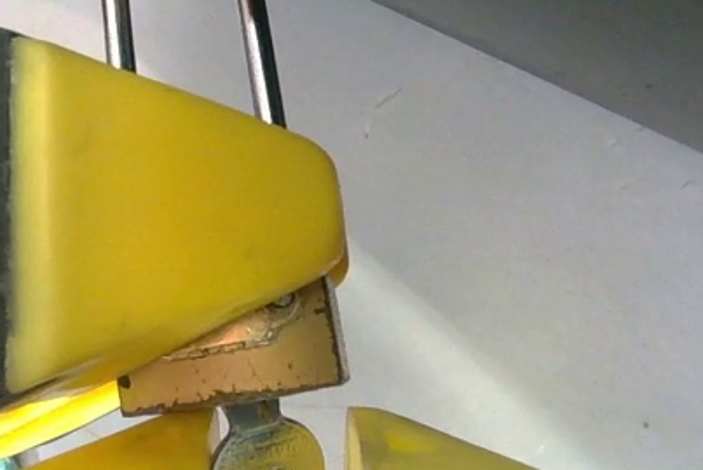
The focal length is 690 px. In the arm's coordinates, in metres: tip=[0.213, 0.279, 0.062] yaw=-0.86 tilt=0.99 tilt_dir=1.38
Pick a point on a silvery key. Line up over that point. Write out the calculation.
Silvery key: at (262, 460)
Spot straight below the gripper: (288, 440)
Gap right in the image ≈ 0.003 m
Gap up in the image ≈ -0.003 m
Image right, in the arm's axes = (cos(yaw), sin(yaw)) = (cos(-0.86), sin(-0.86)) = (0.652, -0.758)
Image up, in the arm's axes = (-sin(yaw), cos(yaw)) = (0.758, 0.652)
Move = gap right × image right + gap up × image up = 0.003 × (0.652, -0.758) + (-0.003) × (0.758, 0.652) = (0.000, -0.004) m
Target = tip + move = (0.213, 0.279) + (0.000, -0.004) = (0.213, 0.275) m
Distance to move = √(0.000² + (-0.004)²) = 0.004 m
Lined up before moving (within 0.02 m)? 0.004 < 0.02, so yes
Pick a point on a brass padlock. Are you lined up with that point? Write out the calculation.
Brass padlock: at (241, 364)
Spot straight below the gripper: (288, 440)
Gap right in the image ≈ 0.006 m, after correcting for the viewing angle (in raw pixels, the point is left of the landing spot)
Gap up in the image ≈ 0.010 m
Image right, in the arm's axes = (cos(yaw), sin(yaw)) = (cos(-0.86), sin(-0.86)) = (0.652, -0.758)
Image up, in the arm's axes = (-sin(yaw), cos(yaw)) = (0.758, 0.652)
Move = gap right × image right + gap up × image up = 0.006 × (0.652, -0.758) + 0.010 × (0.758, 0.652) = (0.011, 0.002) m
Target = tip + move = (0.213, 0.279) + (0.011, 0.002) = (0.224, 0.281) m
Distance to move = √(0.011² + 0.002²) = 0.011 m
Lined up (within 0.02 m)? 0.011 < 0.02, so yes
